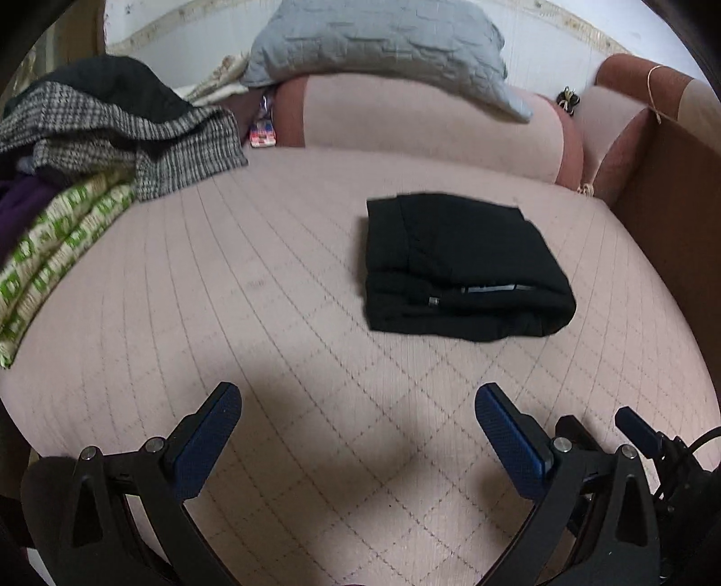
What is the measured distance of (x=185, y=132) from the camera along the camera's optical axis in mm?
414

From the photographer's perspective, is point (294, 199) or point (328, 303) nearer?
point (328, 303)

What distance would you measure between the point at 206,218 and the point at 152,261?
10.1cm

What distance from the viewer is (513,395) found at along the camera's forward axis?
190 millimetres

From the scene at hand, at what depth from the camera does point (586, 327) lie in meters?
0.233

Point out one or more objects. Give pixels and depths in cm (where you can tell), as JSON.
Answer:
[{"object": "pink backrest", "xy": [428, 126], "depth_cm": 50.3}, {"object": "grey quilted blanket", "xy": [383, 40]}, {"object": "pink quilted sofa seat", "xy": [225, 315], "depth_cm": 23.4}, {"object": "black pants", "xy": [459, 266], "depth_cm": 20.9}]

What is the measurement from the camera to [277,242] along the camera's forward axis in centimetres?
30.5

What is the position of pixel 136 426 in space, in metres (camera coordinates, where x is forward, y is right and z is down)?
(0.152, -0.177, 0.098)

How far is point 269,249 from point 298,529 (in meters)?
0.269

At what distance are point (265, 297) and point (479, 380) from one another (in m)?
0.202

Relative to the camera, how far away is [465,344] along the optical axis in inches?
8.82

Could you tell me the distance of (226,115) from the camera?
1.476 feet

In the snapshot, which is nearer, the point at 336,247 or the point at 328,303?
the point at 328,303

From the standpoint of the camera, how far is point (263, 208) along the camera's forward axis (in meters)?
0.355

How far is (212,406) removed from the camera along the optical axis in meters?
0.084

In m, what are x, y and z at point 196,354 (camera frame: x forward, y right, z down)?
(0.204, -0.137, 0.043)

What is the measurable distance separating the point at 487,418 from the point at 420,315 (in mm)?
136

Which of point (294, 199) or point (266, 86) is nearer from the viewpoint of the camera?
point (294, 199)
